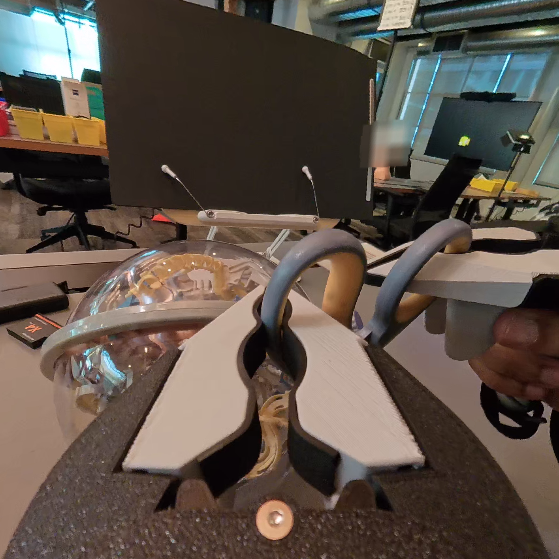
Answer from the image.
distance camera to the point at [433, 306] (centimeters)	18
distance from camera to the point at [145, 83] (centimeters)	48
measured depth of the point at [115, 109] (centimeters)	47
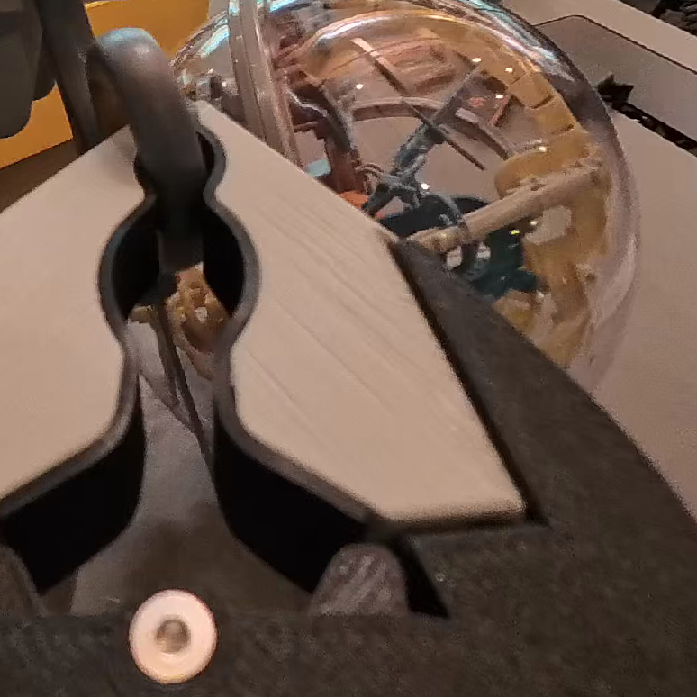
distance camera to the point at [322, 466] (centimeters)	7
distance from camera to the point at [97, 505] (centimeters)	7
measured depth of the point at [303, 319] (centimeters)	9
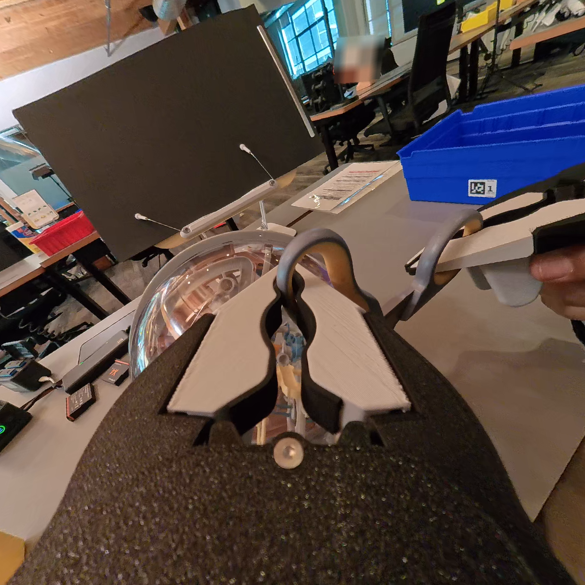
distance camera to the point at [300, 420] (centimeters)	15
distance from camera to the point at [450, 269] (centimeters)	17
measured depth of the point at [33, 542] (centimeters)	28
